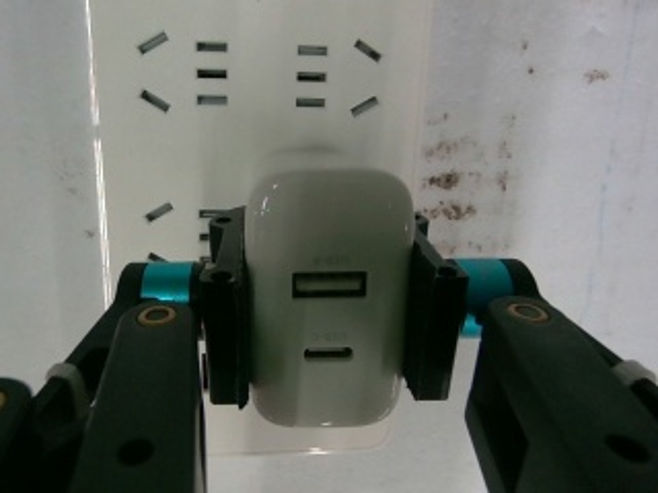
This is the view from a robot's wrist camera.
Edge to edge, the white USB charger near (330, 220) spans 0.03 metres.
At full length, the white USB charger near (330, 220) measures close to 0.05 metres.
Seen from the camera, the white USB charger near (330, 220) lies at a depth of 0.09 metres.
